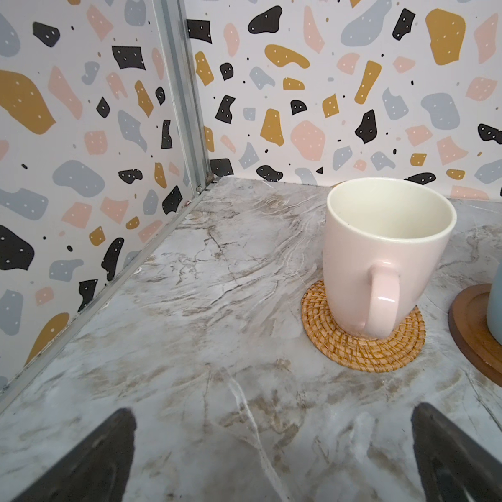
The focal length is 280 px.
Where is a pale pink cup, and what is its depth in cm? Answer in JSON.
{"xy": [389, 218], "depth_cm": 22.6}
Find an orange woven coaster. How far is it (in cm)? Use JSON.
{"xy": [375, 356], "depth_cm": 22.4}
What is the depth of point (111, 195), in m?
0.366
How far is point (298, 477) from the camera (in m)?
0.170
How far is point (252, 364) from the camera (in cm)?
22.8
